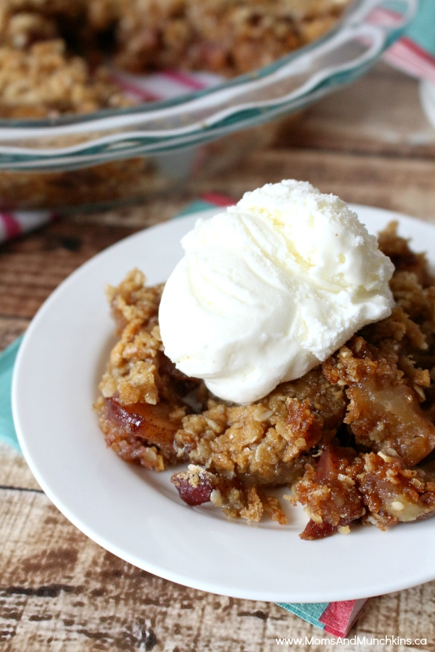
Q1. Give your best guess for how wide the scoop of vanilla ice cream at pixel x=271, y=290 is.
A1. 2.4 inches

